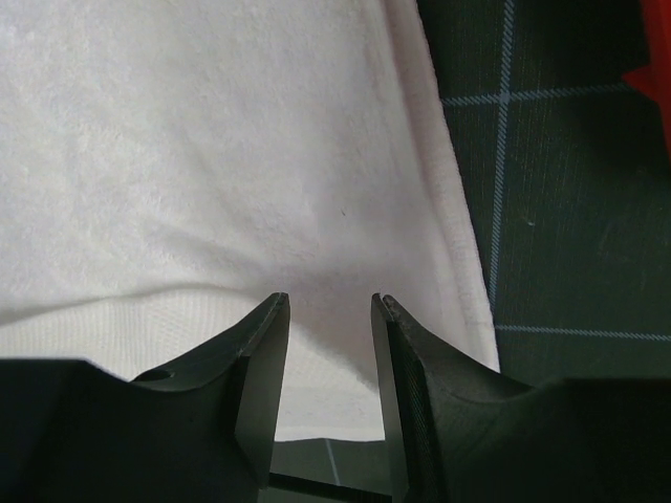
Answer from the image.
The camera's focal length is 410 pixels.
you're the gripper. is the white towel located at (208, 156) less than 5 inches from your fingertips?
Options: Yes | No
Yes
